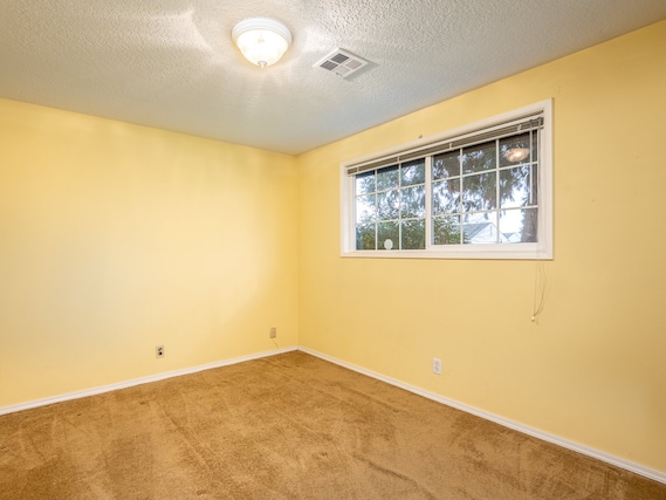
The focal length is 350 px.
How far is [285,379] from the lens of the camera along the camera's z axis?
3.33 meters

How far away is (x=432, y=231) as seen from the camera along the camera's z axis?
10.1 feet

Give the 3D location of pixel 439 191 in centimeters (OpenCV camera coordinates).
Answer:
(90, -50, 302)

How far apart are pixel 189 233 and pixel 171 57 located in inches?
71.2

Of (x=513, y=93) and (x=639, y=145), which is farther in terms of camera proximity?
(x=513, y=93)

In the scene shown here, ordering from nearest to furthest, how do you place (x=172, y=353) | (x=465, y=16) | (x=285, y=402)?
(x=465, y=16)
(x=285, y=402)
(x=172, y=353)

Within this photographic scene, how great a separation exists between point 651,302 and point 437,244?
4.59 ft

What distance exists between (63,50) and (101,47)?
0.24m

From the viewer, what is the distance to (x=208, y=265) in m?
3.67

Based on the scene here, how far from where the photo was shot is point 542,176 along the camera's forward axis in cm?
236

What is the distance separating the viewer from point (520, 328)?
8.01 feet

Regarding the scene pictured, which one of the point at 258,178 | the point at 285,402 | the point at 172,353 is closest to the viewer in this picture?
the point at 285,402

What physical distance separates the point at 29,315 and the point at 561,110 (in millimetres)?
4121

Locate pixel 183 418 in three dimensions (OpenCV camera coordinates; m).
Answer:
(-1.11, 1.25, 2.53)

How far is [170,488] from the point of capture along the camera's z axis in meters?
1.78

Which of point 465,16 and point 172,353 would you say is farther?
point 172,353

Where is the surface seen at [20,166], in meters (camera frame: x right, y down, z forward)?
(-2.46, -0.65, 2.64)

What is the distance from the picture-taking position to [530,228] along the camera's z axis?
2485mm

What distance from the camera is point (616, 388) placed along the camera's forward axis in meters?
2.06

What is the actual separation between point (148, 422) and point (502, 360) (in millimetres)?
2584

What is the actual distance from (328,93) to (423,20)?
3.09ft

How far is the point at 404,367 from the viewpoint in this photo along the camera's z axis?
3.15 meters

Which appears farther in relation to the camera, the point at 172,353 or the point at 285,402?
the point at 172,353
